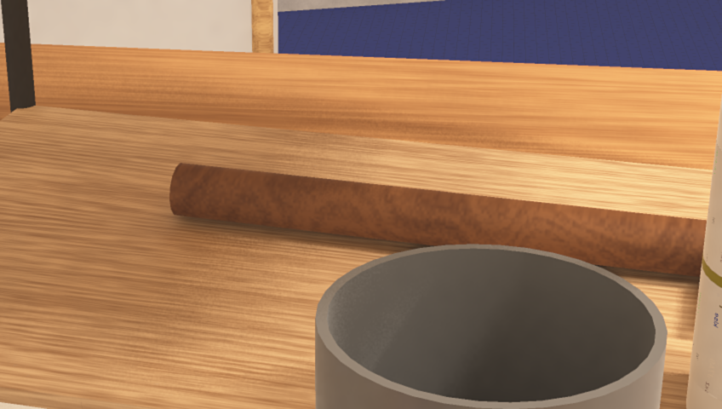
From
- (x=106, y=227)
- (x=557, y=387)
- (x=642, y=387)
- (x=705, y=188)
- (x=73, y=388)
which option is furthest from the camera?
(x=705, y=188)

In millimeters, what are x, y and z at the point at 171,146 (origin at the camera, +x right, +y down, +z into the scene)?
(-100, -31, 760)

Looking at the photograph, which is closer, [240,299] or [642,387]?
[642,387]

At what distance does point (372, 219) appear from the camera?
63.9 cm

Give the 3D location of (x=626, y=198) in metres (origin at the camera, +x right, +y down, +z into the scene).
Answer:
(0.129, -0.003, 0.703)

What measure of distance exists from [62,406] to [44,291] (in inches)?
3.40

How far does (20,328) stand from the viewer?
1.880 ft

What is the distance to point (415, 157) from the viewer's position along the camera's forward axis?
0.750m

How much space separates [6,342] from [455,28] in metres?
3.528

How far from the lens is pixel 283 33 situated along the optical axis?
3.959 metres

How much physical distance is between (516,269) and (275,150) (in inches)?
13.85

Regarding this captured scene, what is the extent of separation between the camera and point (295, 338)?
56.8 cm

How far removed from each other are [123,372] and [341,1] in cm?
372.1

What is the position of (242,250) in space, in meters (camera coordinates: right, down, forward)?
(-0.053, 0.021, 0.642)

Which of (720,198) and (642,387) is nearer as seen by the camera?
(642,387)

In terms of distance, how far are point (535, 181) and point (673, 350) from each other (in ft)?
0.578

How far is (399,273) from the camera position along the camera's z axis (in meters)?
0.414

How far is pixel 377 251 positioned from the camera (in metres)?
0.643

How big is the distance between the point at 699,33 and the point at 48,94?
11.052 ft

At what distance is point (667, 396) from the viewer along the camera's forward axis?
531 mm

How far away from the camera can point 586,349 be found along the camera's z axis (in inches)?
16.38

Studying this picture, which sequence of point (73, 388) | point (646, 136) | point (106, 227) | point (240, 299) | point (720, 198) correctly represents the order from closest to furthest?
1. point (720, 198)
2. point (73, 388)
3. point (240, 299)
4. point (106, 227)
5. point (646, 136)

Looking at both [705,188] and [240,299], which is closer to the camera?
[240,299]
